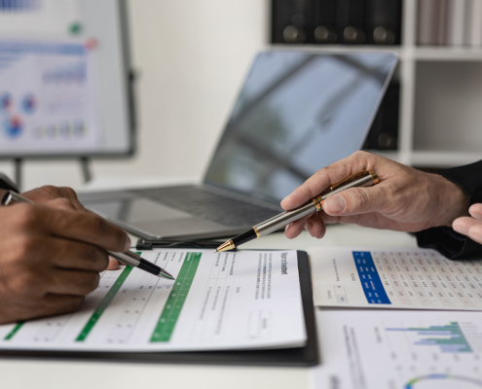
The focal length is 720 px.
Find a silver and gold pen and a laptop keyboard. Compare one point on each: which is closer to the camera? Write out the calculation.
Silver and gold pen: at (300, 211), depth ≈ 60.8 cm
Laptop keyboard: at (210, 205), depth ≈ 78.9 cm
Comparison: 60.8 < 78.9
Closer: silver and gold pen
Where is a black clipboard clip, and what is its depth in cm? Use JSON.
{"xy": [175, 244], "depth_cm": 64.4}
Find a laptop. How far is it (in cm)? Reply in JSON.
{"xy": [263, 147], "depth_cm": 86.4}
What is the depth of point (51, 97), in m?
1.019
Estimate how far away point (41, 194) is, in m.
0.589
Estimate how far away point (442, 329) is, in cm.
50.7
